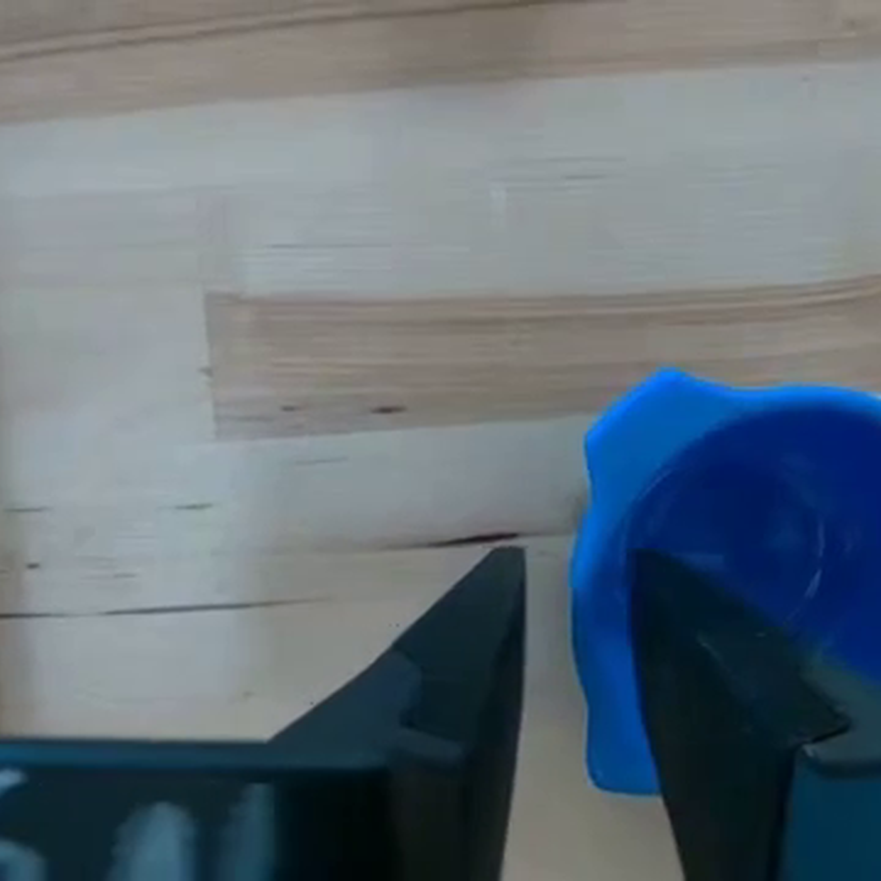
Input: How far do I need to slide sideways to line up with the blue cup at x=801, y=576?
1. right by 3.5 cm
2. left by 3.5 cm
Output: 1.
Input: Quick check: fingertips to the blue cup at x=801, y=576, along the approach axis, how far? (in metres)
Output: 0.015 m
